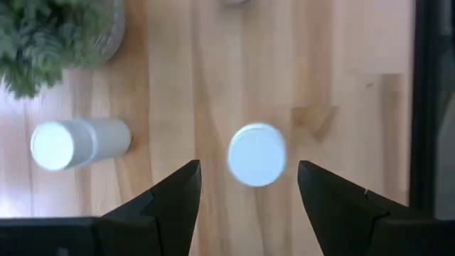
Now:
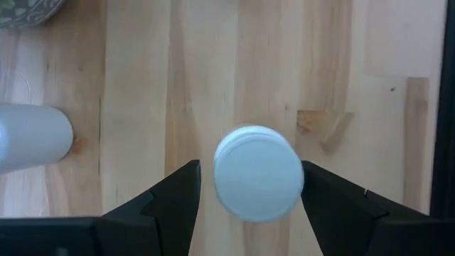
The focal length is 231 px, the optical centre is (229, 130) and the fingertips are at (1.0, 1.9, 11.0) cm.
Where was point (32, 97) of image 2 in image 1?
[102, 112]
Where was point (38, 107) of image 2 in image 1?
[108, 119]
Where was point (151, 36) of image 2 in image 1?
[179, 58]
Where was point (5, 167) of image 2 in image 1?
[91, 161]
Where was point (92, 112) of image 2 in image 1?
[142, 119]
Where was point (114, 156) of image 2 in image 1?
[159, 149]
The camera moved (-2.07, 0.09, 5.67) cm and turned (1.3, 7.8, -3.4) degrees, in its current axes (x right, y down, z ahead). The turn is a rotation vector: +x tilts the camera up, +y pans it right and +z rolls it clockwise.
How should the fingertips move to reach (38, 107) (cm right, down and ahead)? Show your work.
In image 1: (108, 119)
Lens distortion: small
Without the rotation = (108, 119) rotated by (-1.3, -7.8, 3.4) degrees = (66, 115)
Parallax in x = 66 - 38 = 28 px
Pixels from centre = 66 - 229 = -163 px
Depth = (focal length · move right - pixels from centre · move ahead) / parallax = (231 · (-2.07) - (-163) · 5.67) / 28 = (-478.17 - (-924.21)) / 28 = 446.04 / 28 = 15.9 cm
Right of the camera ≈ -13.4 cm
Down from the camera ≈ -1.6 cm
Offset = (right, down, depth) - fingertips = (-13.4, -1.6, 15.9) - (1.0, 1.9, 11.0) = (-14.4, -3.5, 4.9) cm
Between the fingers? no
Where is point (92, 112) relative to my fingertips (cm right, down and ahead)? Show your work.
In image 1: (142, 119)
Lens distortion: small
Without the rotation = (142, 119) rotated by (-1.3, -7.8, 3.4) degrees = (105, 117)
Parallax in x = 105 - 92 = 13 px
Pixels from centre = 105 - 229 = -124 px
Depth = (focal length · move right - pixels from centre · move ahead) / parallax = (231 · (-2.07) - (-124) · 5.67) / 13 = (-478.17 - (-703.08)) / 13 = 224.91 / 13 = 17.3 cm
Right of the camera = (x - centre x) · depth / focal length = (92 - 229) · 17.3 / 231 = -10.3 cm
Down from the camera = (y - centre y) · depth / focal length = (112 - 130) · 17.3 / 231 = -1.3 cm
Offset = (right, down, depth) - fingertips = (-10.3, -1.3, 17.3) - (1.0, 1.9, 11.0) = (-11.3, -3.2, 6.3) cm
Between the fingers? no
